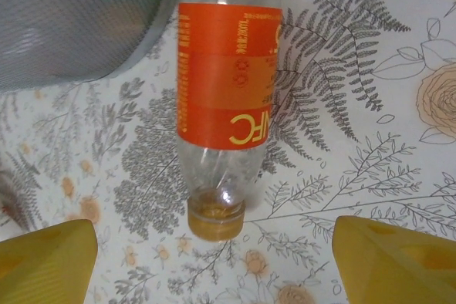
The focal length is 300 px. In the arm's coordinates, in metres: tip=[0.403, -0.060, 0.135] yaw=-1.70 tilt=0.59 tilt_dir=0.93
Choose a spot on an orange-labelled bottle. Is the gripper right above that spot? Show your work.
Orange-labelled bottle: pixel (224, 89)
Where the gripper would land: (306, 145)
Gap right in the picture: about -0.027 m
Gap up in the picture: about 0.040 m
Picture right, in the arm's axes = (cos(yaw), sin(yaw)) = (cos(-1.70), sin(-1.70)) = (-0.129, -0.992)
Picture up, in the arm's axes = (-sin(yaw), cos(yaw)) = (0.992, -0.129)
Move = gap right * picture right + gap up * picture up = -0.027 * (-0.129, -0.992) + 0.040 * (0.992, -0.129) = (0.043, 0.022) m
New position = tip + move = (0.403, -0.060) + (0.043, 0.022) = (0.446, -0.038) m
Distance to move = sqrt(0.043^2 + 0.022^2) = 0.048 m
Lined up (within 0.02 m)? 0.048 >= 0.02, so no
